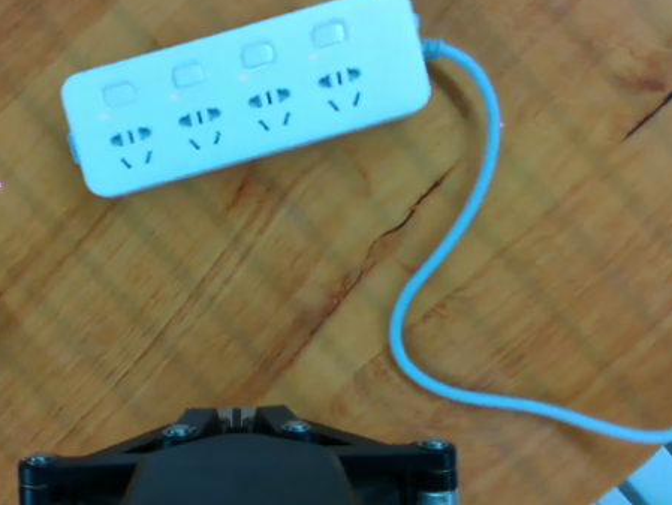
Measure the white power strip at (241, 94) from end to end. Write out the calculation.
Physical size ≈ 21.0 cm
Edge pixels: (71, 143), (419, 44)
Apparent size = √((419 − 71)² + (143 − 44)²) = 362 px
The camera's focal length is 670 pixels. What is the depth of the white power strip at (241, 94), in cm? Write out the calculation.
Distance from the camera = focal length × physical size ÷ apparent size = 670 × 21.0 ÷ 362 = 38.9 cm
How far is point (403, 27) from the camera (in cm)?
39.0
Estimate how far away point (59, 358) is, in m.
0.44
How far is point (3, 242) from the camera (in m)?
0.43
